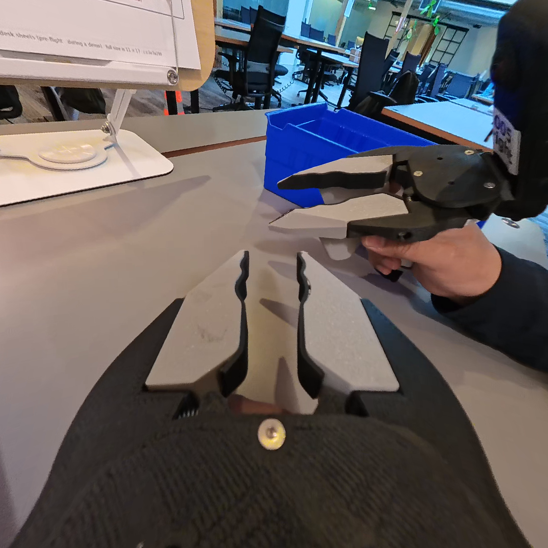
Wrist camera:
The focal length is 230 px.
From where the picture was taken, point x=501, y=42 is about 11 cm away.
Judging by eye, point x=311, y=126 is 42 cm from the camera.
Judging by eye, point x=18, y=479 is 12 cm from the camera.
Between point x=394, y=150 and point x=146, y=136, the distance is 42 cm.
Judging by eye, point x=180, y=44 is 25 cm from the camera.
How much farther point x=394, y=150 is than point x=27, y=345 from the camera: 4 cm.
Seen from the camera, point x=146, y=136 lies at a depth of 41 cm.
